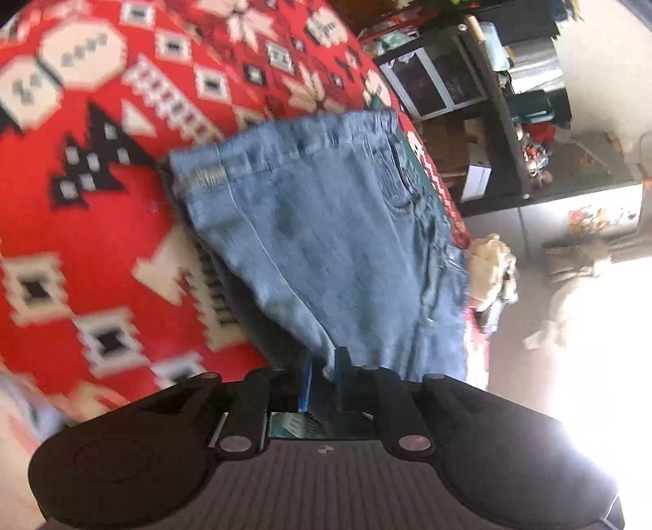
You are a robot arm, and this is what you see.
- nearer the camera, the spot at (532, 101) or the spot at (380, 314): spot at (380, 314)
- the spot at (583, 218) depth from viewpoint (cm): 120
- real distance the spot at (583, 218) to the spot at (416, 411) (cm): 185
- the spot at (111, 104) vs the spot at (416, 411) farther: spot at (111, 104)
